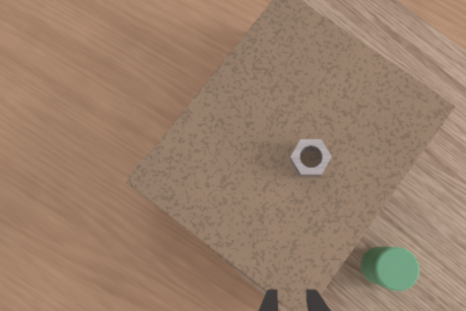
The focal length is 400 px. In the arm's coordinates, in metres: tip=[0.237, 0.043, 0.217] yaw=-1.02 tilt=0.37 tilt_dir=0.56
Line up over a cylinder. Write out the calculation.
Cylinder: pixel (390, 267)
Where the gripper would land: (282, 273)
Gap right in the image ≈ 0.085 m
Gap up in the image ≈ 0.003 m
Image right, in the arm's axes = (cos(yaw), sin(yaw)) = (cos(-1.02), sin(-1.02)) = (0.523, -0.852)
Image up, in the arm's axes = (-sin(yaw), cos(yaw)) = (0.852, 0.523)
Move = gap right × image right + gap up × image up = 0.085 × (0.523, -0.852) + 0.003 × (0.852, 0.523) = (0.047, -0.071) m
Goal = tip + move = (0.237, 0.043) + (0.047, -0.071) = (0.284, -0.028) m
Length of the move = √(0.047² + (-0.071)²) = 0.085 m
Lined up already (within 0.02 m)? 0.085 ≥ 0.02, so no
